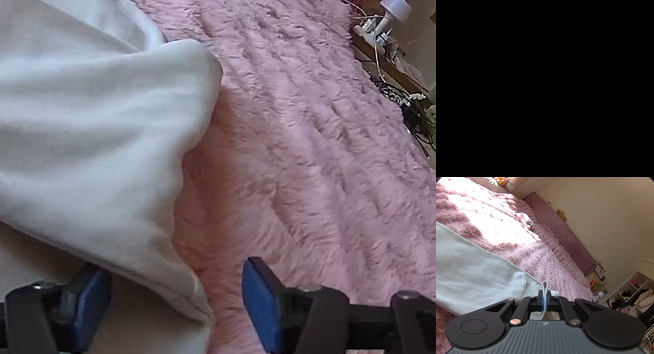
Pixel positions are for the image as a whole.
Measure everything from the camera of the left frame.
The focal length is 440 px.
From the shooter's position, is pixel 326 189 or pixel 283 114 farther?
pixel 283 114

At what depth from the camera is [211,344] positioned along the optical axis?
16.4 cm

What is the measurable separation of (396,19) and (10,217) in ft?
4.83

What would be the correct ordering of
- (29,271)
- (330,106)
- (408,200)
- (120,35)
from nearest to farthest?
(29,271) → (120,35) → (408,200) → (330,106)

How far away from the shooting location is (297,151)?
1.144ft

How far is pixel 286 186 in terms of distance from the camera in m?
0.30

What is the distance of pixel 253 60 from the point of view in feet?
1.46

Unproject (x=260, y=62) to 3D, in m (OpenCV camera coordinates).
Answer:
(0.045, -0.117, 0.452)

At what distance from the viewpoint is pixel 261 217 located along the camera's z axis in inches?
9.37

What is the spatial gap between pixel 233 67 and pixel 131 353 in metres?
0.30

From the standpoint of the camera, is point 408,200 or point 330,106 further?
point 330,106

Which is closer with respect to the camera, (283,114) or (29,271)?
(29,271)

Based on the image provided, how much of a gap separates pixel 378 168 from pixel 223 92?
195mm

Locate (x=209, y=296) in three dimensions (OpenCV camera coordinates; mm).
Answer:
(-3, 50, 185)

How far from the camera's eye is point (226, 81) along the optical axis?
358 mm

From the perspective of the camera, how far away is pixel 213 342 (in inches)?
6.53

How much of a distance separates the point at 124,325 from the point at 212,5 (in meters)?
0.45

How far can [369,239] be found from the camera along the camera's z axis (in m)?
0.32

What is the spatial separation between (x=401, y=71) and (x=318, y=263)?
131.0cm

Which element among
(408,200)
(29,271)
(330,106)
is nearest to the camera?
(29,271)

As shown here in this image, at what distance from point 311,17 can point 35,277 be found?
39.77 inches

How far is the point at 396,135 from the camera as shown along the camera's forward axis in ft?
2.01

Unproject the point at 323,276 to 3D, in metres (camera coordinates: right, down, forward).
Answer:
(0.061, 0.057, 0.250)
